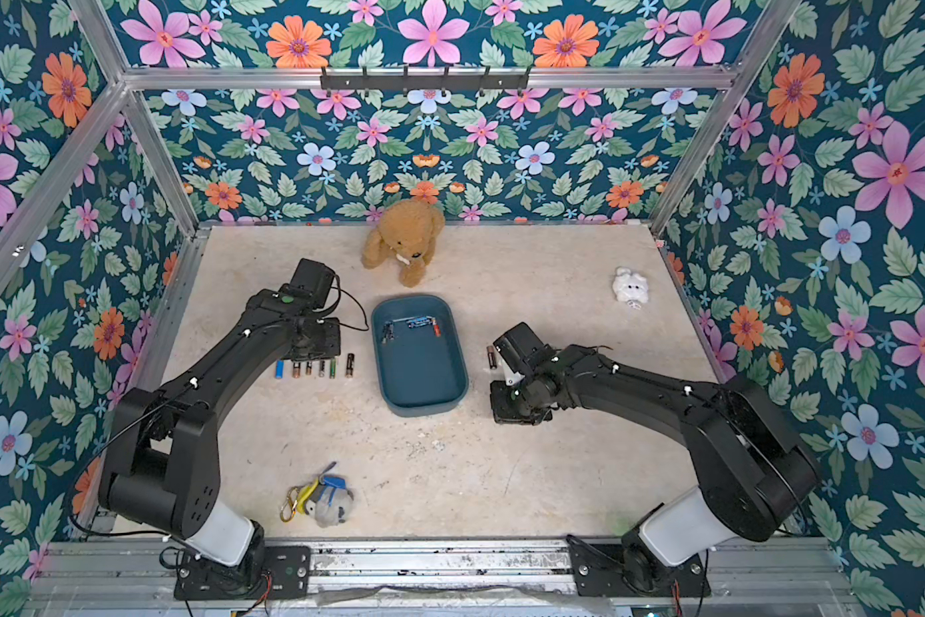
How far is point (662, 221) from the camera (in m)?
1.233
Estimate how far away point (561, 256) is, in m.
1.169
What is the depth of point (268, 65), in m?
0.945
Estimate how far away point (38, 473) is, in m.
0.770
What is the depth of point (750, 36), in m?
0.901
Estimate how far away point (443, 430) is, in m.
0.899
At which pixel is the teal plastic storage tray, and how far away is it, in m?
(423, 374), 0.947 m
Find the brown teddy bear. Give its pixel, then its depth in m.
(405, 234), 0.979 m
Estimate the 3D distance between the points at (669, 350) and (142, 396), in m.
0.970
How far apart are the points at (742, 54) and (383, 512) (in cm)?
106.1
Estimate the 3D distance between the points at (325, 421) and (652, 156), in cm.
92.4
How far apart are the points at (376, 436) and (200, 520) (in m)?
0.450
